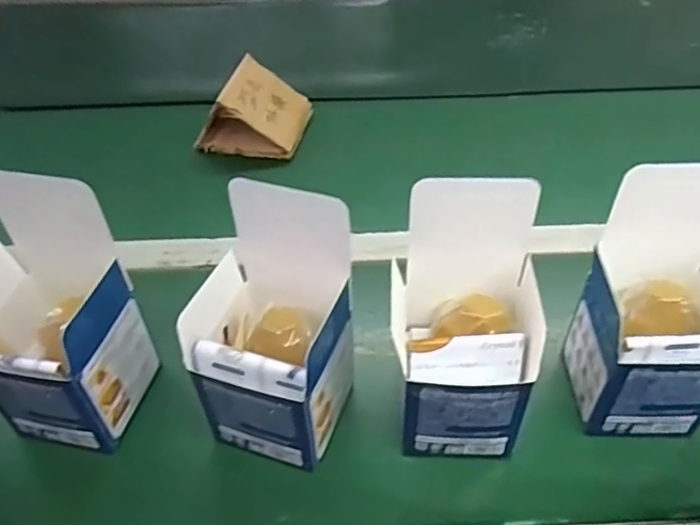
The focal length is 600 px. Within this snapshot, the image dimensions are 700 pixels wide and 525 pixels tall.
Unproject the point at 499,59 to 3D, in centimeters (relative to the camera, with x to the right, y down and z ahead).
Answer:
(21.5, -29.1, 85.2)

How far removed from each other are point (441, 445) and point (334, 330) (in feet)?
0.382

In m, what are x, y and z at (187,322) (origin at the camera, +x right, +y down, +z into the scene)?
(-0.103, 0.038, 0.382)

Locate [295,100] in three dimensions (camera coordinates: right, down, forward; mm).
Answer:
(-66, -195, 726)

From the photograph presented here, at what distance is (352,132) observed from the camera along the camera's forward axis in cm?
79.1

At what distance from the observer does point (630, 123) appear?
0.820 metres

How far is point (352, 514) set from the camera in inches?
19.61

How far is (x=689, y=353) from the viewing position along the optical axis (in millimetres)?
382

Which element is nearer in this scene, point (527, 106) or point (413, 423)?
point (413, 423)

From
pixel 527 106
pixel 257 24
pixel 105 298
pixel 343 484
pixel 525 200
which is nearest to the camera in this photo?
pixel 525 200

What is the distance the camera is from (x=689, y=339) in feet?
1.243

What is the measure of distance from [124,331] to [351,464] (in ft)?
0.689

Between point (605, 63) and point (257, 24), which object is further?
point (257, 24)

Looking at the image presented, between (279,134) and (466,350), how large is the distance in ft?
1.294

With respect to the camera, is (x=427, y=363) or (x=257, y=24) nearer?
(x=427, y=363)

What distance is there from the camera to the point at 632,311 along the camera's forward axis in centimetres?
41.5

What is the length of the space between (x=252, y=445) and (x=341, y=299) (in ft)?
0.442

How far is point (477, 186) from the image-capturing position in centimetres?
36.6

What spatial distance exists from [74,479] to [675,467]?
0.503 meters

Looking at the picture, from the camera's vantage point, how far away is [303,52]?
4.175 ft

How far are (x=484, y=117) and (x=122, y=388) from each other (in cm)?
59.7

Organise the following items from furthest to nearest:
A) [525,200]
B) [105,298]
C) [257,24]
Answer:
[257,24] → [105,298] → [525,200]

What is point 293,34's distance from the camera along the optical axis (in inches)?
48.27
